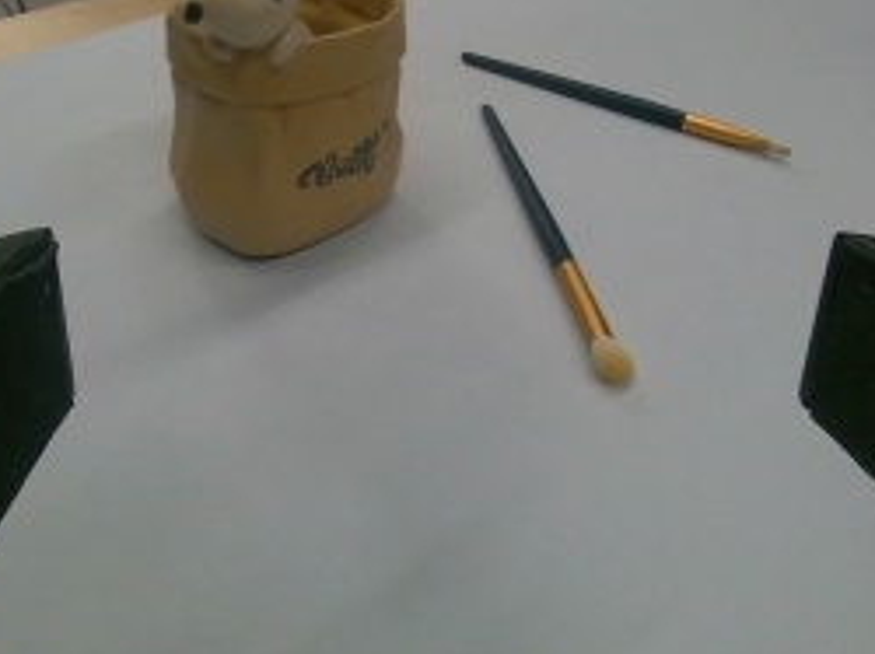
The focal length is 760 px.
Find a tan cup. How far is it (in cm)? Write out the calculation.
Location: (288, 134)
Edge pixels: (177, 113), (397, 103)
Apparent size = sqrt((397 - 177)**2 + (113 - 103)**2) = 220 px
Actual size ~ 7.3 cm
Distance from the camera = focal length * actual size / apparent size = 760 * 7.3 / 220 = 25.2 cm
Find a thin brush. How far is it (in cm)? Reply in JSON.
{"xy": [607, 351], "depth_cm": 22.2}
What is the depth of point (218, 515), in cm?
19.1
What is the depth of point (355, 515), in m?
0.191
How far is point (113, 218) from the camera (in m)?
0.282
